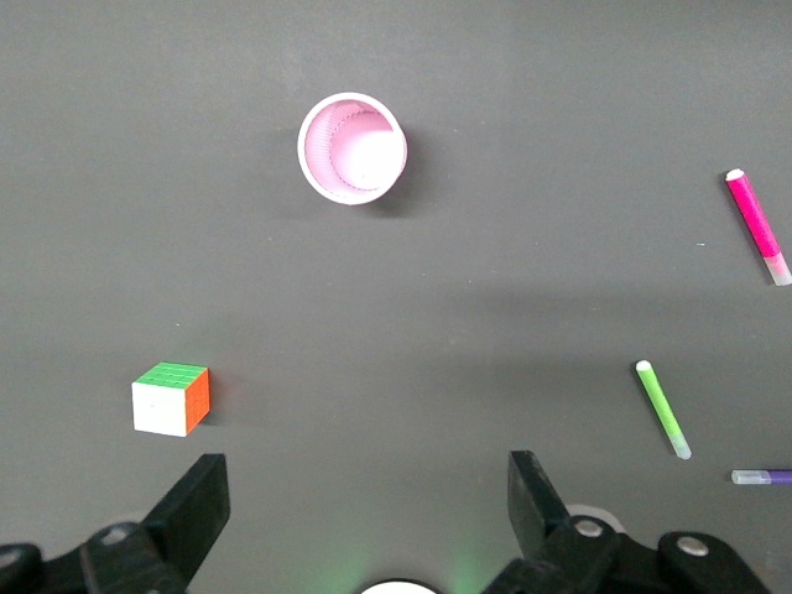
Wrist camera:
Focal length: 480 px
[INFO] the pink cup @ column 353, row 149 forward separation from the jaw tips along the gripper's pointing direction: 14 in
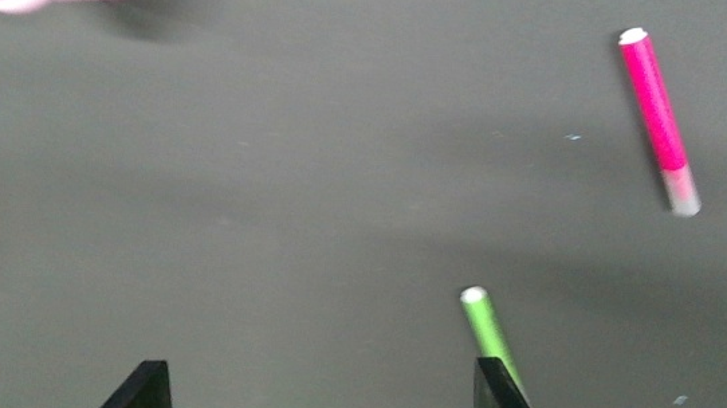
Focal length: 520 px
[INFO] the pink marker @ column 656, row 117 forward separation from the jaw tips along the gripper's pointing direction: 7 in
